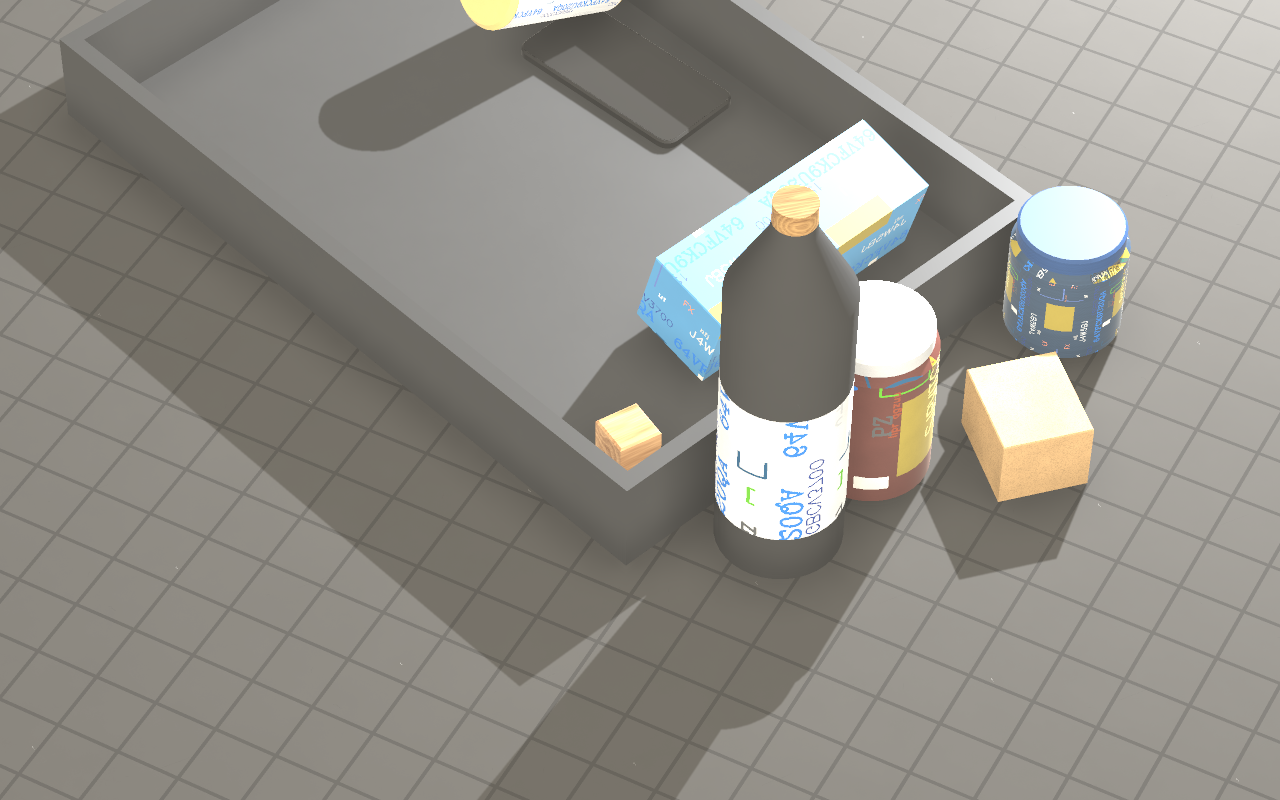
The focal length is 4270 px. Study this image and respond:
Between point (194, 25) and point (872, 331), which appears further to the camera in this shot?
point (194, 25)

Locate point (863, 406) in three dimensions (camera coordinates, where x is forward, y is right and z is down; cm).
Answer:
(283.2, 14.8, 0.4)

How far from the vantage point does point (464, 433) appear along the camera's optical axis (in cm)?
294.5

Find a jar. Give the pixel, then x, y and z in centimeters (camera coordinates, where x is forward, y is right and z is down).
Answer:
[892,392], at (282.3, 16.7, -0.5)

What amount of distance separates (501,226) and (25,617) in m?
0.479

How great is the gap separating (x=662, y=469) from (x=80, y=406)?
16.73 inches

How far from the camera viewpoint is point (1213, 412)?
2968 millimetres

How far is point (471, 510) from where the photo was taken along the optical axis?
114.12 inches

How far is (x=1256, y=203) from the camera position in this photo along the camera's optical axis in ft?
10.202

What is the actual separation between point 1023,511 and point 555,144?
478mm

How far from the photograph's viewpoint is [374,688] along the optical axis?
2.793 meters

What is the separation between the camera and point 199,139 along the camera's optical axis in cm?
303.4

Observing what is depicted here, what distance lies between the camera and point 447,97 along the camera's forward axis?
3.172m

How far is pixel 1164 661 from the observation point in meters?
2.816

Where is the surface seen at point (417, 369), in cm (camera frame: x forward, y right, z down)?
(294.8, -15.3, -2.1)

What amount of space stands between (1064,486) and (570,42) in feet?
1.812

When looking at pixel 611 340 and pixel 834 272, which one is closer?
pixel 834 272

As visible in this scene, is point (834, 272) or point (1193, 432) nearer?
point (834, 272)
